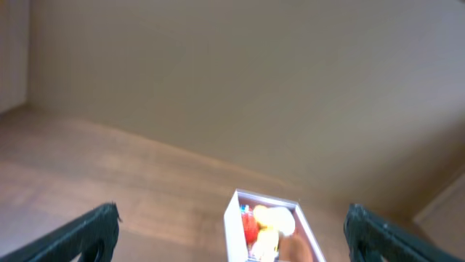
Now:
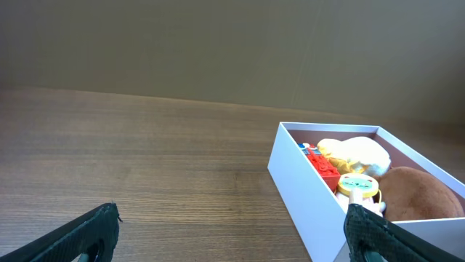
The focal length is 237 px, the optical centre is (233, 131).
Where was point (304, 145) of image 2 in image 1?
[245, 207]
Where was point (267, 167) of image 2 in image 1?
[223, 215]
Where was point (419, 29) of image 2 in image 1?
[349, 139]
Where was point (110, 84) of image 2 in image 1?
[134, 129]
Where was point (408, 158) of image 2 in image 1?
[304, 230]
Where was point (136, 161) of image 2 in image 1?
[145, 195]
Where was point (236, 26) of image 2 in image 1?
[228, 113]
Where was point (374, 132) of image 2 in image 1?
[293, 209]
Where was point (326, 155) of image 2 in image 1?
[256, 218]
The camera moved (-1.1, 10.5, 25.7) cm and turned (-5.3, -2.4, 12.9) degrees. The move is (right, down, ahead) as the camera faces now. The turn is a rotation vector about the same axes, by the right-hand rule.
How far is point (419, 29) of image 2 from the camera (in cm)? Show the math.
In image 1: (349, 139)
Lens distortion: small
With the camera's turn undone = (349, 139) rotated by (5.3, 2.4, -12.9) degrees = (359, 89)
Parallax in x = 359 − 419 = -60 px
Pixels from centre = 359 − 233 = 126 px
Depth = (focal length × move right − pixels from centre × move ahead) / parallax = (237 × (-1.1) − 126 × 25.7) / (-60) = (-260.7 − 3238.2) / (-60) = -3498.9 / (-60) = 58.3 cm
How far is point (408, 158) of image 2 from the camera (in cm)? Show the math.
In image 1: (304, 230)
Lens distortion: small
With the camera's turn undone = (304, 230) rotated by (5.3, 2.4, -12.9) degrees = (330, 188)
Parallax in x = 330 − 408 = -78 px
Pixels from centre = 330 − 233 = 97 px
Depth = (focal length × move right − pixels from centre × move ahead) / parallax = (237 × (-1.1) − 97 × 25.7) / (-78) = (-260.7 − 2492.9) / (-78) = -2753.6 / (-78) = 35.3 cm
